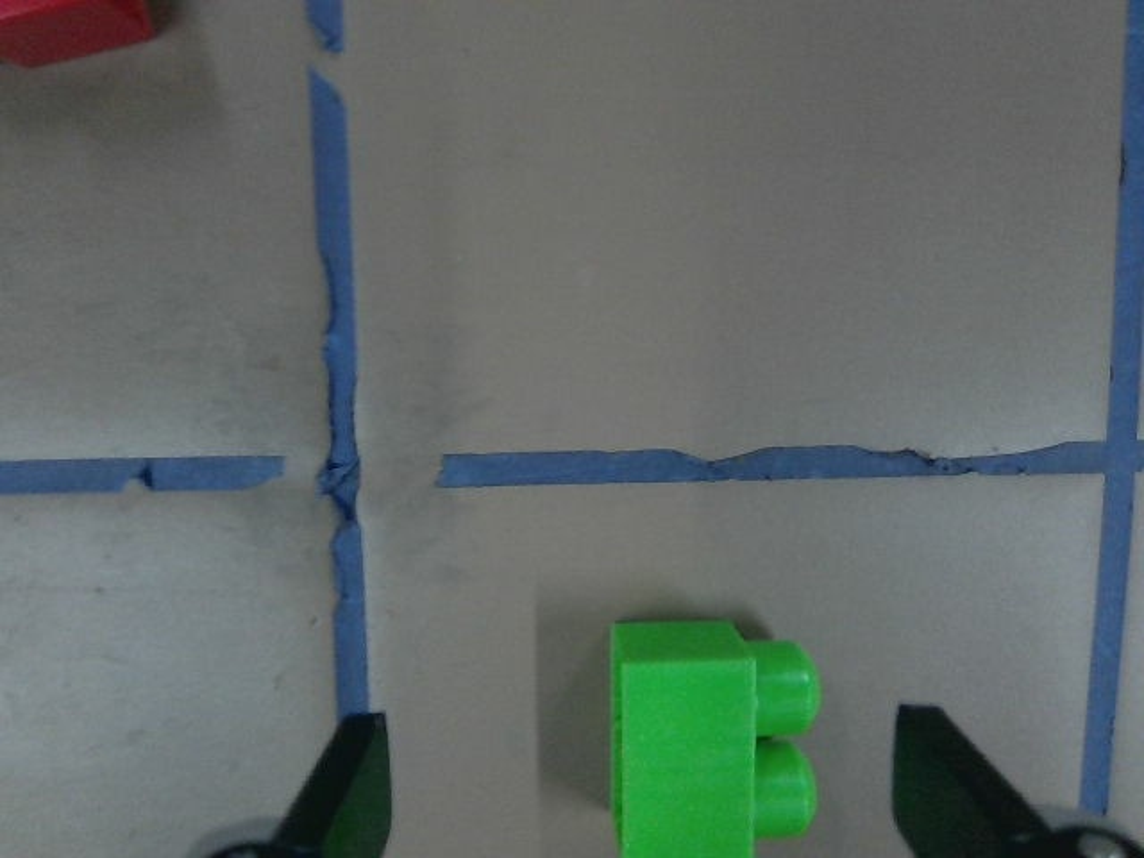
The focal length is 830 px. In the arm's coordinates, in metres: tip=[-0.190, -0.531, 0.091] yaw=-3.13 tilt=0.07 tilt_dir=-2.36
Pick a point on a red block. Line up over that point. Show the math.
Red block: at (42, 31)
Where the gripper would land: (599, 597)
Error right in the picture ~ -0.141 m
Error up in the picture ~ 0.159 m
Picture right, in the arm's axes = (cos(yaw), sin(yaw)) = (cos(-3.13), sin(-3.13)) = (-1.000, -0.012)
Picture up, in the arm's axes = (-sin(yaw), cos(yaw)) = (0.012, -1.000)
Move = error right * picture right + error up * picture up = -0.141 * (-1.000, -0.012) + 0.159 * (0.012, -1.000) = (0.143, -0.157) m
Target = tip + move = (-0.190, -0.531) + (0.143, -0.157) = (-0.047, -0.688) m
Distance to move = sqrt(0.143**2 + (-0.157)**2) = 0.212 m
Lined up before the move (within 0.02 m)? 0.212 >= 0.02, so no
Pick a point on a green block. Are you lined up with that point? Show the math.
Green block: at (705, 785)
Where the gripper would land: (599, 597)
Error right in the picture ~ 0.025 m
Error up in the picture ~ -0.045 m
Picture right, in the arm's axes = (cos(yaw), sin(yaw)) = (cos(-3.13), sin(-3.13)) = (-1.000, -0.012)
Picture up, in the arm's axes = (-sin(yaw), cos(yaw)) = (0.012, -1.000)
Move = error right * picture right + error up * picture up = 0.025 * (-1.000, -0.012) + (-0.045) * (0.012, -1.000) = (-0.026, 0.045) m
Target = tip + move = (-0.190, -0.531) + (-0.026, 0.045) = (-0.216, -0.486) m
Distance to move = sqrt((-0.026)**2 + 0.045**2) = 0.052 m
Lined up (within 0.02 m)? 0.052 >= 0.02, so no
